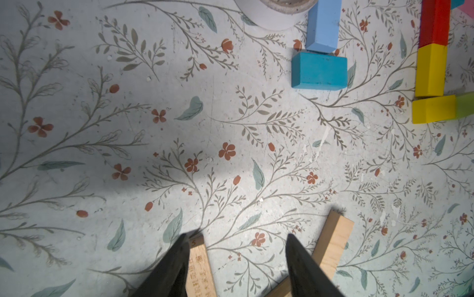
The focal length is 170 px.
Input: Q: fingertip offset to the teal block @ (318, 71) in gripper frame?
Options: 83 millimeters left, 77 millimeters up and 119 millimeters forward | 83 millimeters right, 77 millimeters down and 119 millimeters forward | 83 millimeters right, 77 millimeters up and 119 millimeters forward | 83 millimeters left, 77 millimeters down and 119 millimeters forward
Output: 83 millimeters right, 77 millimeters up and 119 millimeters forward
